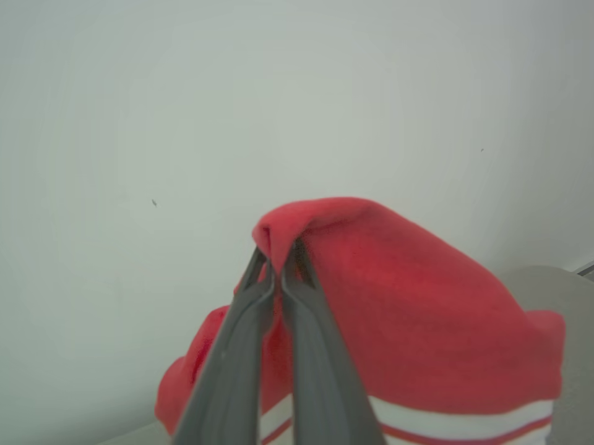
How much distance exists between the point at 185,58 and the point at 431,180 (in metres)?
0.449

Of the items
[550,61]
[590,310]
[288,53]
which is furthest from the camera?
[550,61]

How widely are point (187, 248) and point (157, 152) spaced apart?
0.138 m

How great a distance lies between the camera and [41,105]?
0.299 metres

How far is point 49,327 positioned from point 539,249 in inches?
42.23

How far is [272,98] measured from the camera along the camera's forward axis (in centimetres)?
40.1

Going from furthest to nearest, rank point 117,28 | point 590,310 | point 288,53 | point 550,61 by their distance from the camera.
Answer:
point 550,61 > point 590,310 > point 288,53 > point 117,28

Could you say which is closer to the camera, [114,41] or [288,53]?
[114,41]

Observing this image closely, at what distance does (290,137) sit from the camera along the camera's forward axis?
1.410 ft

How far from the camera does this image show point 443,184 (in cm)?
58.8

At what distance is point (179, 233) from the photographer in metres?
0.410

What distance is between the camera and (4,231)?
319 millimetres

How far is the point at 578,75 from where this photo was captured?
626mm

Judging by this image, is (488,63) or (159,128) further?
(488,63)

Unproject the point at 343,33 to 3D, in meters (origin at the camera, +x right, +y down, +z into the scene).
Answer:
(0.060, -0.250, 0.411)

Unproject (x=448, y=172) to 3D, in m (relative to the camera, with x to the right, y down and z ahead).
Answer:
(0.279, -0.091, 0.581)

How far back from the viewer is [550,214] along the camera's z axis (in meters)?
0.775

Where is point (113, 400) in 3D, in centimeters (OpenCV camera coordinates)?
(-30.3, 29.7, 45.5)

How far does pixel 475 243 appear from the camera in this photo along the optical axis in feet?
2.287

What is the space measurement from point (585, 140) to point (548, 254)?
30.9cm

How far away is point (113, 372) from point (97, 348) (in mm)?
54

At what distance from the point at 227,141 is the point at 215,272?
0.196m
